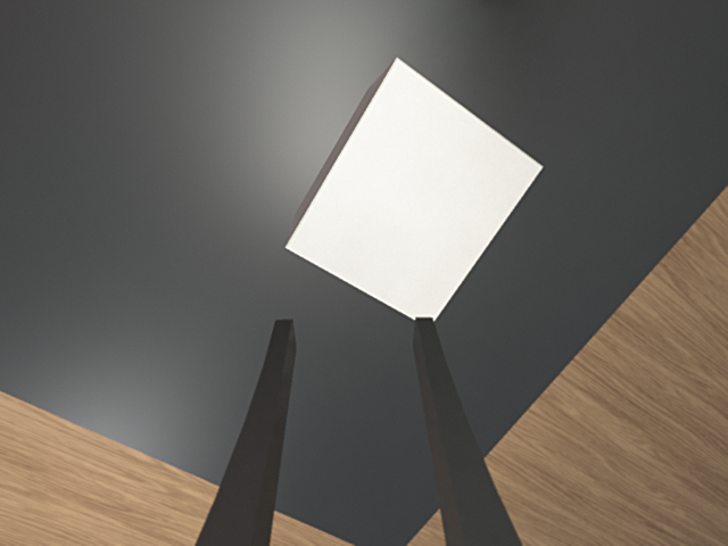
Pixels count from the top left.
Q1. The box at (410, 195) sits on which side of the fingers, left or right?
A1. It's right for the box at (410, 195).

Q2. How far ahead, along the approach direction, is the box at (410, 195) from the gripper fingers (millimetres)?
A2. 84 millimetres forward.

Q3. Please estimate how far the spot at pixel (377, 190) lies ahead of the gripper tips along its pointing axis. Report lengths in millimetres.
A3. Close to 83 millimetres.

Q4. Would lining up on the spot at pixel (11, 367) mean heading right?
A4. No

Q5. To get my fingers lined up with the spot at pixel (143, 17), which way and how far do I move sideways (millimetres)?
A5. 116 millimetres left, more or less.

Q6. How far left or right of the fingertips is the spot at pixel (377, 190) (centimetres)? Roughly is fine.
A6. It comes to 1 centimetre right.

